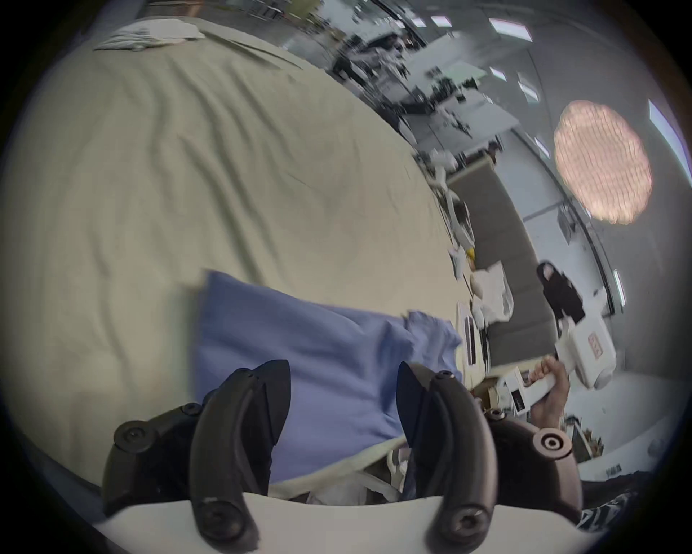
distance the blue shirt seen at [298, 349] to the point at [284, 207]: 15.7 cm.
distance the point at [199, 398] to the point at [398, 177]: 64.4 cm.
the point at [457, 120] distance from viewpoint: 182.4 cm.
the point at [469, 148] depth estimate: 204.8 cm.
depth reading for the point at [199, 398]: 10.6 cm.
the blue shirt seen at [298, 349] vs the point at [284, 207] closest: The blue shirt seen at [298, 349].
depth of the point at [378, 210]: 38.0 cm.
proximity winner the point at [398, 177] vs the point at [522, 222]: The point at [398, 177].
